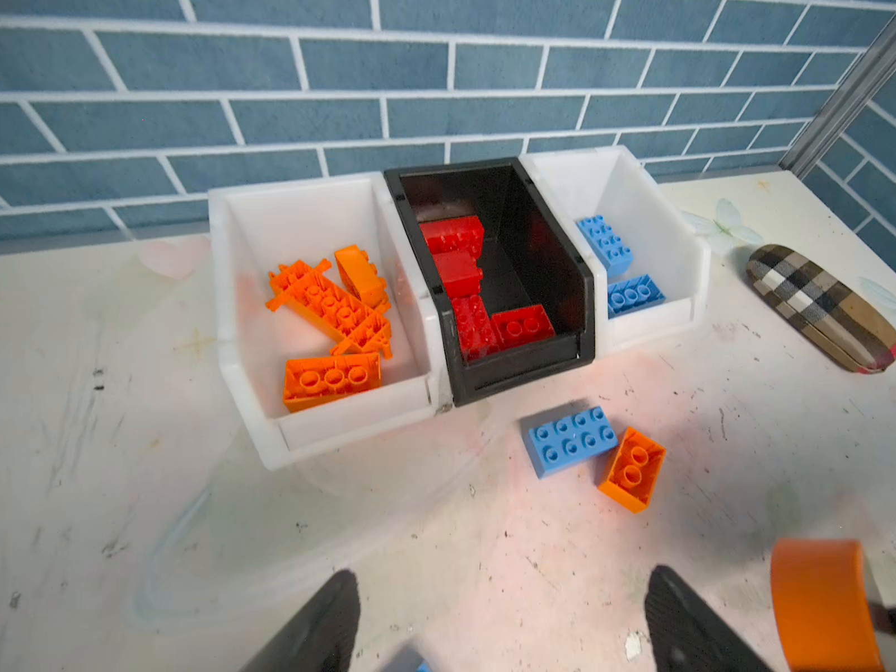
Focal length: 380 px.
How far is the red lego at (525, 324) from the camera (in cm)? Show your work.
Actual span: about 4.7 cm
Opposite edges: (497, 332), (549, 319)
Apparent span = sqrt((549 - 497)^2 + (332 - 319)^2) = 54 px
Depth = focal length * actual span / apparent span = 380 * 4.7 / 54 = 33.1 cm
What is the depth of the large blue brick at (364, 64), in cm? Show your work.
Actual span: about 11.7 cm
Opposite edges: (305, 64), (447, 66)
Apparent span = sqrt((447 - 305)^2 + (66 - 64)^2) = 142 px
Depth = focal length * actual span / apparent span = 380 * 11.7 / 142 = 31.3 cm
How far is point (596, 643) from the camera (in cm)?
23.5
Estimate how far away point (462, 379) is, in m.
0.261
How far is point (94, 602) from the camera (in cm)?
20.6
